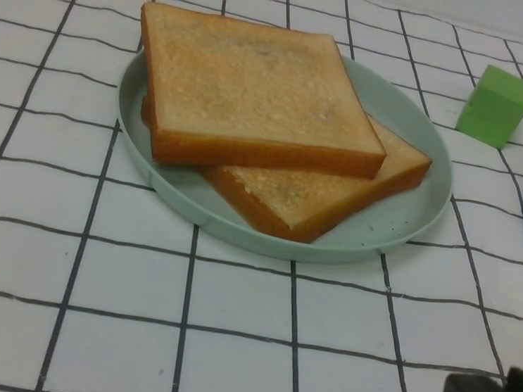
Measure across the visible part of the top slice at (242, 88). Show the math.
Actual size ≈ 11.4 cm
Edges: (149, 82), (357, 97)
Apparent size = √((357 − 149)² + (97 − 82)²) = 209 px
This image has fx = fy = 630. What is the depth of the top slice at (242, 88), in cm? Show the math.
Depth = focal length × actual size / apparent size = 630 × 11.4 / 209 = 34.4 cm
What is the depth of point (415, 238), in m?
0.34
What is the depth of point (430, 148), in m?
0.37
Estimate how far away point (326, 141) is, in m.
0.31
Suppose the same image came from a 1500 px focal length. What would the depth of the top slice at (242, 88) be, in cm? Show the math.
Depth = focal length × actual size / apparent size = 1500 × 11.4 / 209 = 81.8 cm
